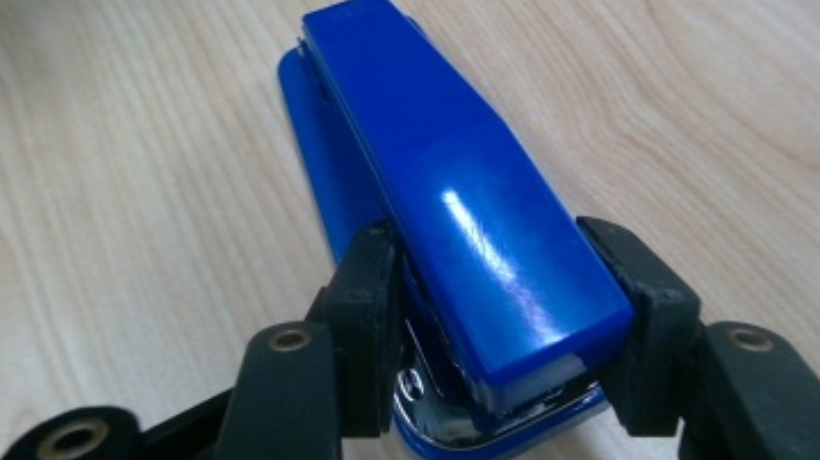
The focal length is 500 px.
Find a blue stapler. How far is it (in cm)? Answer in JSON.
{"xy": [458, 224], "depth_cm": 7.9}
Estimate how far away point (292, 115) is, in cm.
14.8
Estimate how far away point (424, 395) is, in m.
0.095
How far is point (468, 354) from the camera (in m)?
0.071
